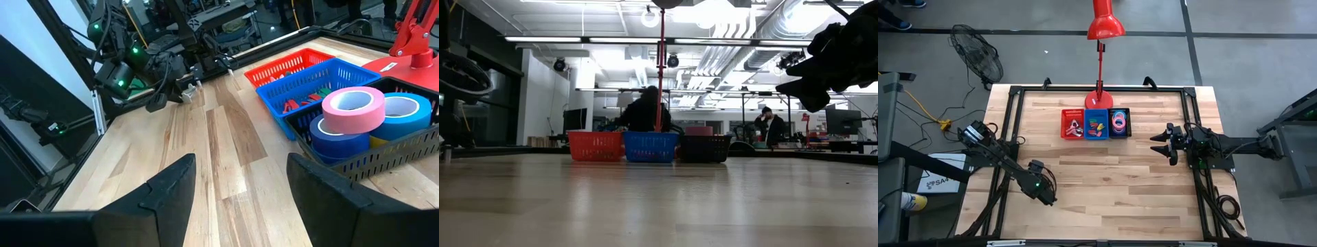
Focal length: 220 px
Input: is the gripper right of the black bin near [384, 155]
Output: no
Input: Robot, how far forward along the gripper's pointing direction is the black bin near [384, 155] from your fingertips?
Output: 10 centimeters
